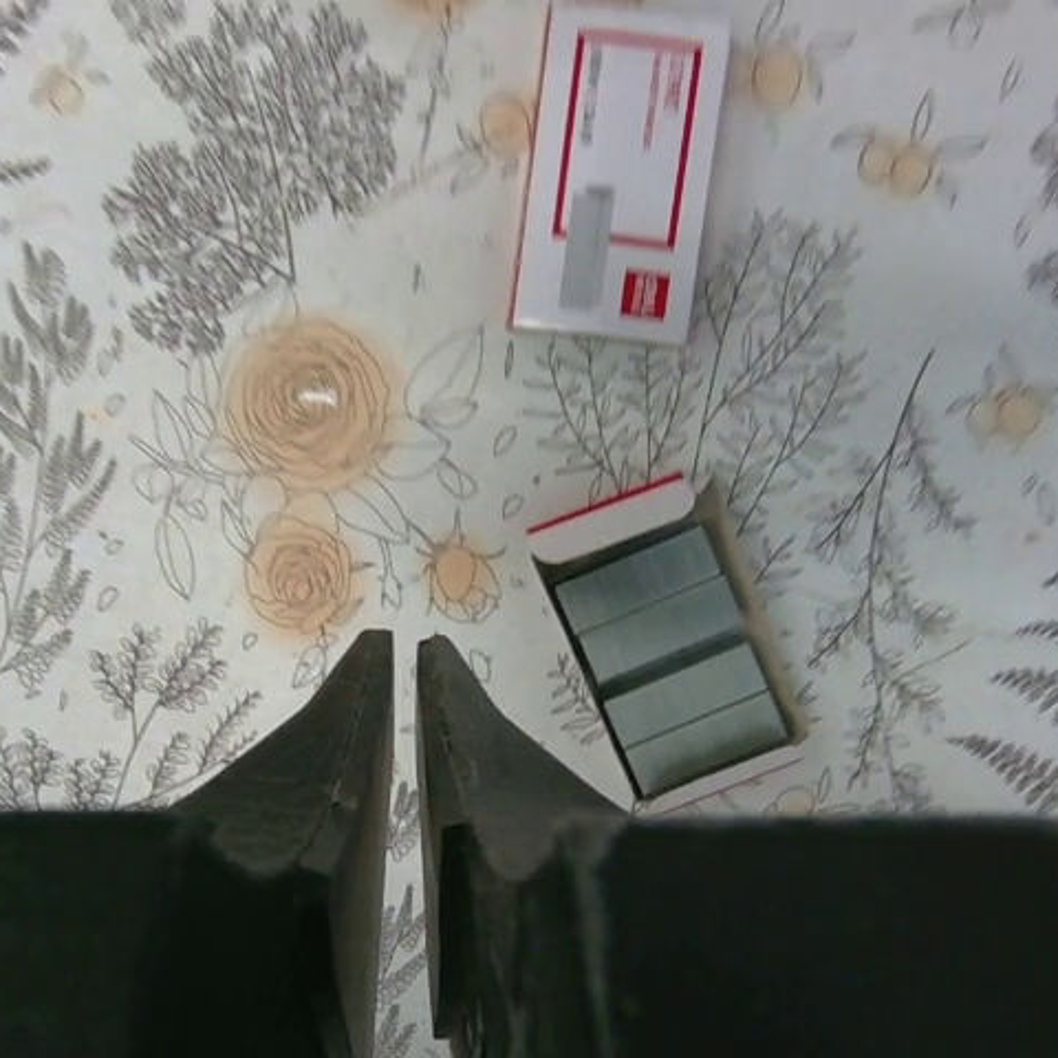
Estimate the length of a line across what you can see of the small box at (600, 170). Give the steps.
Actual span ≈ 3.8 cm
Edge pixels: (531, 162), (708, 185)
Span in the image = sqrt((708 - 531)^2 + (185 - 162)^2) = 178 px
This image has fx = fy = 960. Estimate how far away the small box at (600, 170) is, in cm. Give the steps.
Distance from the camera = focal length * actual span / span in the image = 960 * 3.8 / 178 = 20.5 cm
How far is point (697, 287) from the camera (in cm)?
21.8
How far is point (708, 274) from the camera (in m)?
0.217
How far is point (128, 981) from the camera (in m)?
0.040
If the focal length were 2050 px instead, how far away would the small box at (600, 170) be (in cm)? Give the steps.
Distance from the camera = focal length * actual span / span in the image = 2050 * 3.8 / 178 = 43.8 cm
